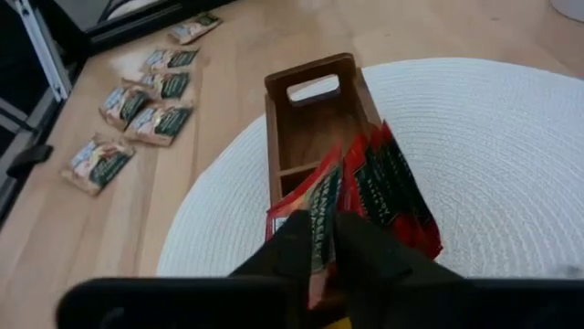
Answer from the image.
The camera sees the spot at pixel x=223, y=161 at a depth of 27.8 cm.
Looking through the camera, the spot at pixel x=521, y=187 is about 19.1 cm away.
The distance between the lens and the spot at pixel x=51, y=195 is 32.4 cm.
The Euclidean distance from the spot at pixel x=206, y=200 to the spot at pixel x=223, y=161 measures 4.1 cm.
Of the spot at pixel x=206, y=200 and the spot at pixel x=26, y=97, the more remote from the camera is the spot at pixel x=26, y=97.
